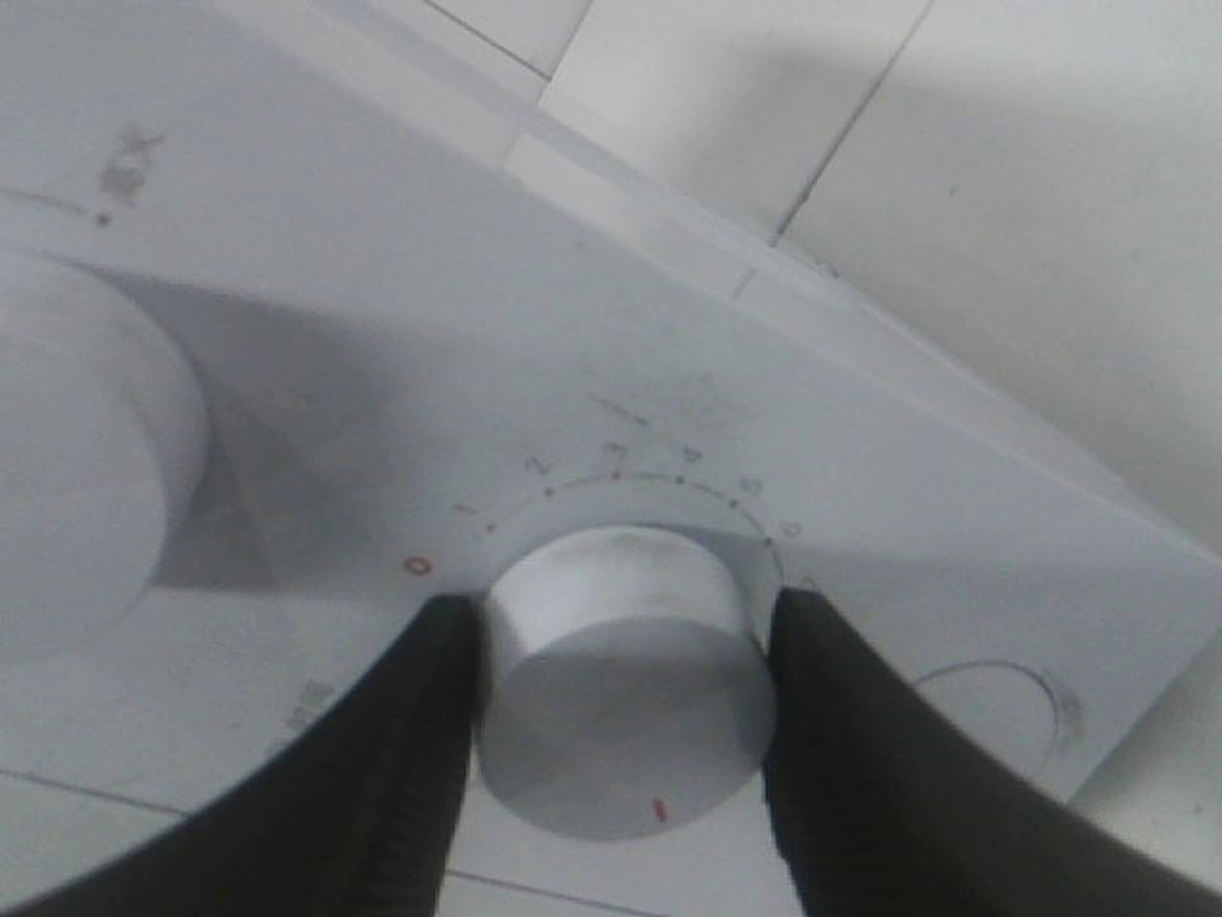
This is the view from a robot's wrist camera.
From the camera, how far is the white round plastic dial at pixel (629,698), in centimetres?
Roughly 10.7cm from the viewpoint.

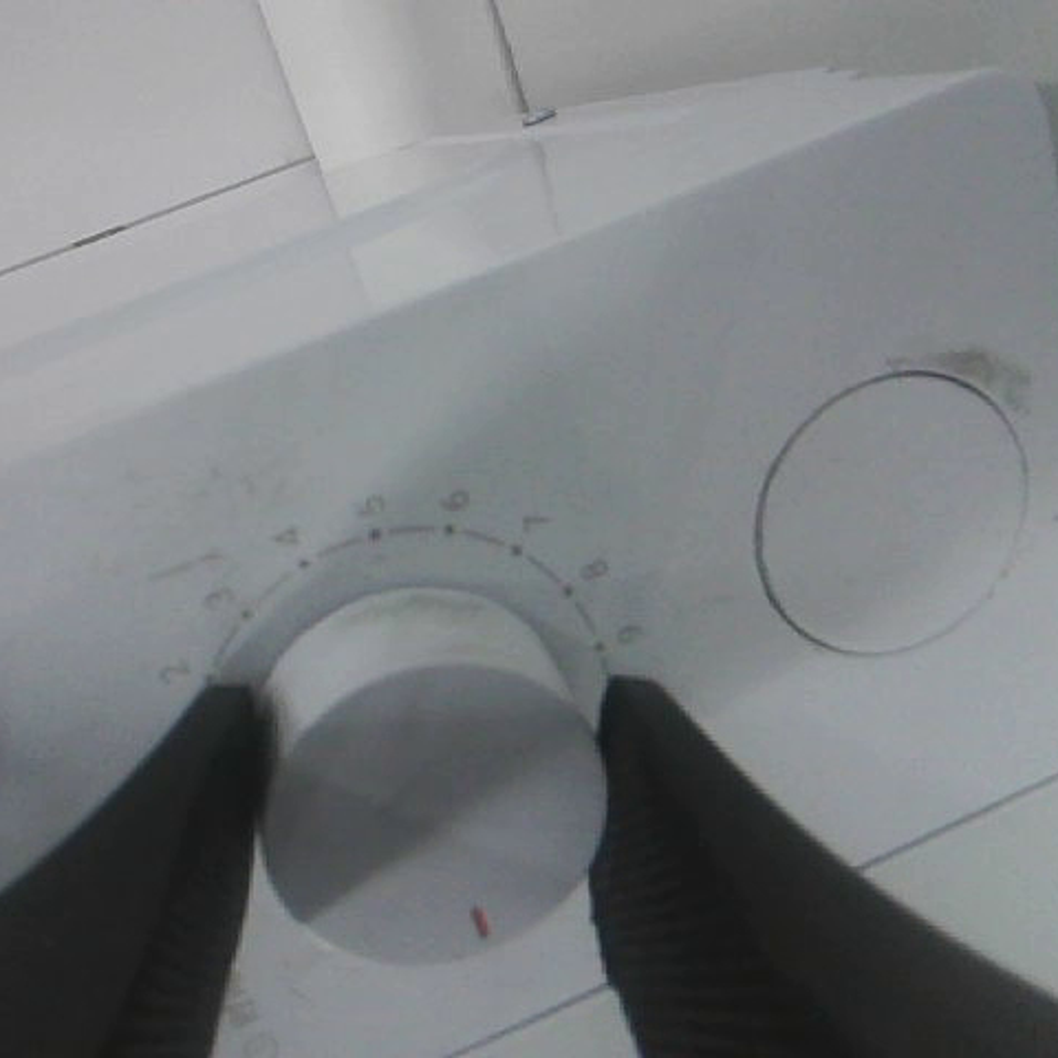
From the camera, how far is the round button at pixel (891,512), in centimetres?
Roughly 13.3cm from the viewpoint.

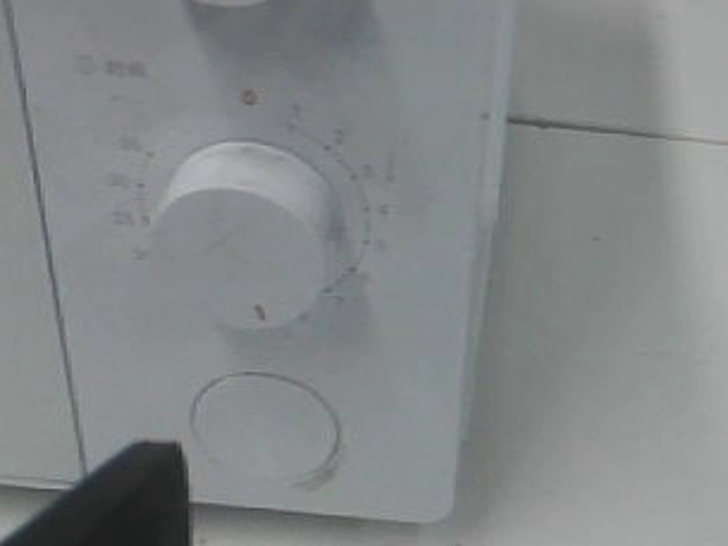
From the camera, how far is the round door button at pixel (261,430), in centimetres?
Roughly 29.1cm from the viewpoint.

